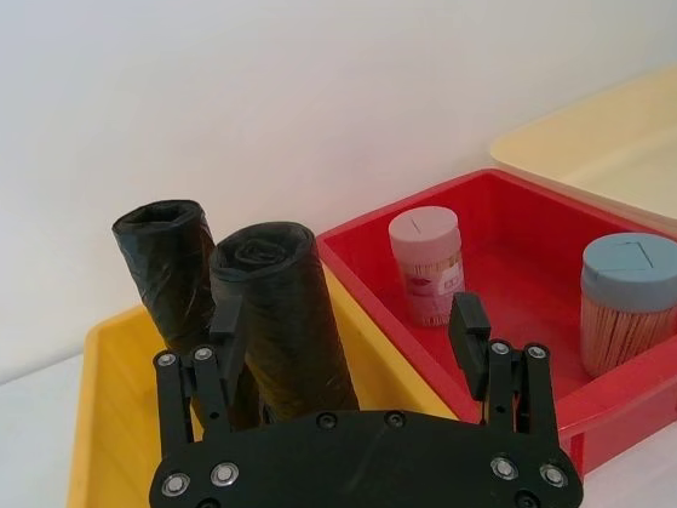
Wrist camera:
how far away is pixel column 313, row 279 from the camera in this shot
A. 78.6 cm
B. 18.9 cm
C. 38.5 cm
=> B.
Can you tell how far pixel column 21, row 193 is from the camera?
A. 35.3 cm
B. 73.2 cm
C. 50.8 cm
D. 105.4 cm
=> A.
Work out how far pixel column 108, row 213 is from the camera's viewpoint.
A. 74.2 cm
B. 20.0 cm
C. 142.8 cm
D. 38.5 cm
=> D.
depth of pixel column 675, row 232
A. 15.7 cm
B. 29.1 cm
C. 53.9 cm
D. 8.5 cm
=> B.
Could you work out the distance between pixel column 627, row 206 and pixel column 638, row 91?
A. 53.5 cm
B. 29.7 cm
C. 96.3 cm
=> B.
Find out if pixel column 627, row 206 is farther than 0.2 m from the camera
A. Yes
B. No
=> A.
